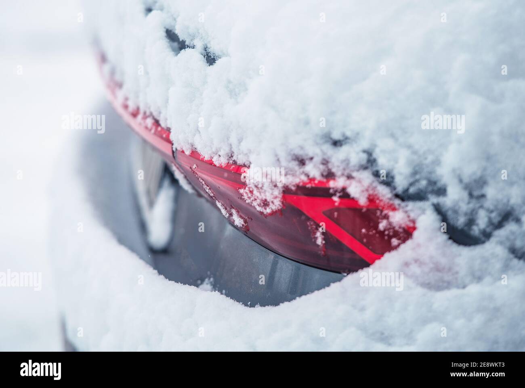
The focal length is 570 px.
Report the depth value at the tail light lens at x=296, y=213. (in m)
0.977 metres.

